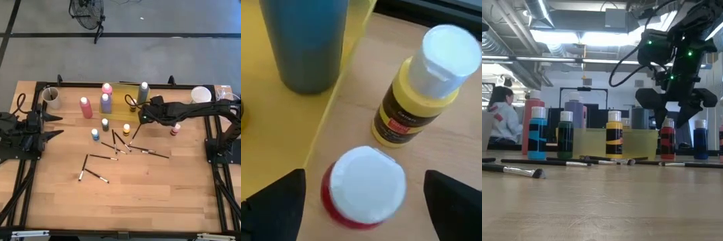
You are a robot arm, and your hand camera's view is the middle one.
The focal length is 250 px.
<question>What's the actual width across the white cap near (365, 186)?</question>
<answer>2.6 cm</answer>
<question>What's the distance from my viewpoint to the grey squeeze bottle near (308, 39)?</question>
<answer>14.0 cm</answer>
<question>What is the depth value of the yellow bottle near (427, 86)?</question>
<answer>11.7 cm</answer>
<question>How far is the grey squeeze bottle near (308, 39) from the yellow bottle near (427, 86)?</question>
<answer>7.1 cm</answer>
